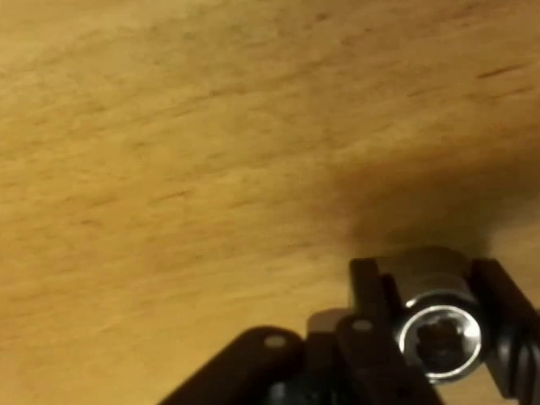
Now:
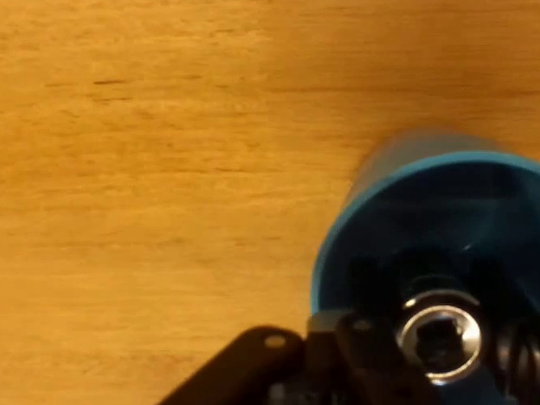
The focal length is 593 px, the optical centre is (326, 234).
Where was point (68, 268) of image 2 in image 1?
hidden
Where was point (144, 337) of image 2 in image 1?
out of view
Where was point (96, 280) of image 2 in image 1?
hidden
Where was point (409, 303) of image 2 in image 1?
moved
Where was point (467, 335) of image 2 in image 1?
moved
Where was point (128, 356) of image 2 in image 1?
out of view
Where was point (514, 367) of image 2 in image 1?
on the gripper
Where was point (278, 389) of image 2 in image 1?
on the gripper
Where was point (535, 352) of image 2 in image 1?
on the gripper
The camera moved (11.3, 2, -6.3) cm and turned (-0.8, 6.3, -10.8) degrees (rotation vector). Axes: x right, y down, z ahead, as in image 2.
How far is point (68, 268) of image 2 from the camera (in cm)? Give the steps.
In image 1: hidden, so can't triangulate
Depth ≈ 25.3 cm
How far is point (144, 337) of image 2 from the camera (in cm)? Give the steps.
In image 1: out of view, so can't triangulate
Depth ≈ 26.4 cm
